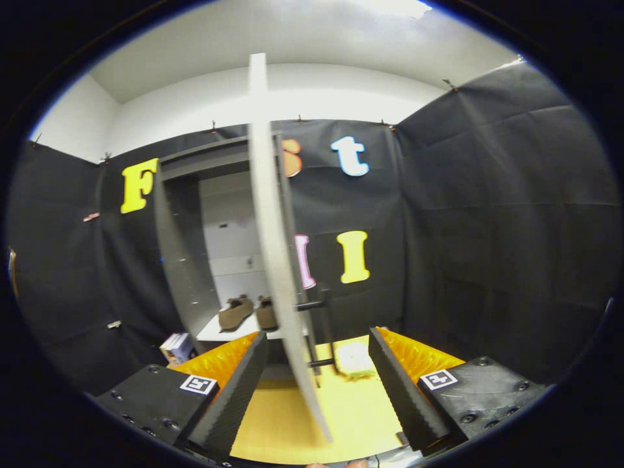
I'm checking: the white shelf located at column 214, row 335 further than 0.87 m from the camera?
No.
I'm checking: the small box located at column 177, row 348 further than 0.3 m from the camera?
Yes.
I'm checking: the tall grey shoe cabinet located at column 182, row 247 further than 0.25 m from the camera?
Yes.
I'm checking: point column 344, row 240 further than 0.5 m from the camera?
Yes.
